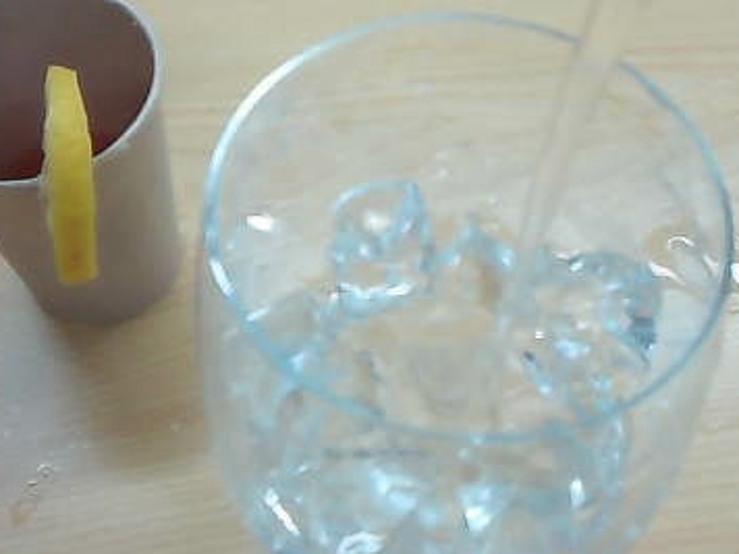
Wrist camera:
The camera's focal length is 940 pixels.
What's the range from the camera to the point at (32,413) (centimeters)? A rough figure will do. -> I'd estimate 31 centimeters.
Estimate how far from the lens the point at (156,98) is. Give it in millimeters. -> Maybe 267 millimeters.
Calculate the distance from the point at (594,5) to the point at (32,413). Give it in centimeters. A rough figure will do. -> Looks like 29 centimeters.
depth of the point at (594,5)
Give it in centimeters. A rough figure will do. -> Roughly 42 centimeters.
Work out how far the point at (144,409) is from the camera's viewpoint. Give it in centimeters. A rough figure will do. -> 32 centimeters, roughly.
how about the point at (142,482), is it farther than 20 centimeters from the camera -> Yes.
